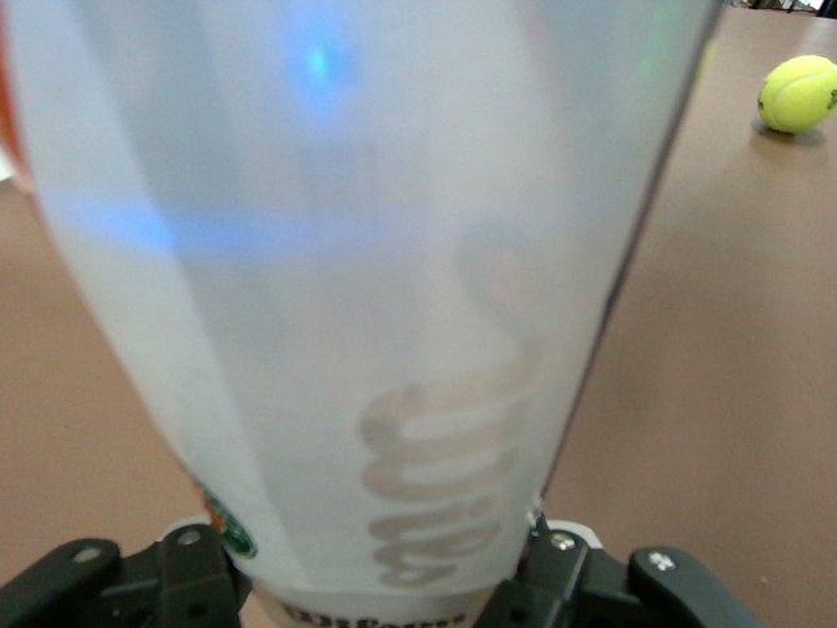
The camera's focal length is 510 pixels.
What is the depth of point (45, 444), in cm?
24.0
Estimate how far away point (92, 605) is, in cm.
9.7
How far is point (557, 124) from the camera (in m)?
0.08
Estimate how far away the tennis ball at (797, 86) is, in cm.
48.9
